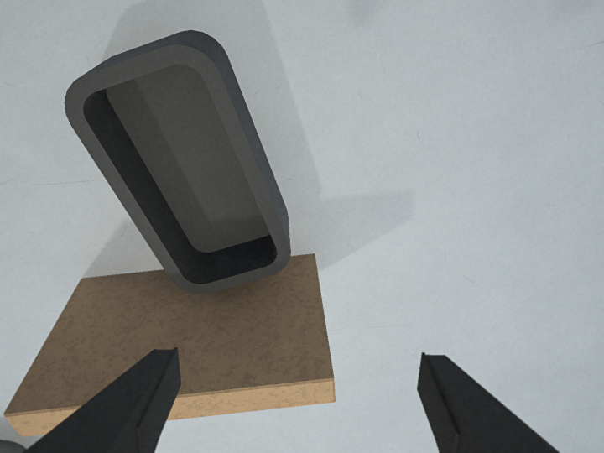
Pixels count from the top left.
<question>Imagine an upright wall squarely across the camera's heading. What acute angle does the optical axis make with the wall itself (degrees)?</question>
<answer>34°</answer>
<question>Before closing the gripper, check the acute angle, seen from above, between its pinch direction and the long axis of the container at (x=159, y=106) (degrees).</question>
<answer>72°</answer>
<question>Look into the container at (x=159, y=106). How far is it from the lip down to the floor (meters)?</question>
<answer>0.025 m</answer>
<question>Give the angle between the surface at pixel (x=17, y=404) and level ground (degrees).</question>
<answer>90°</answer>
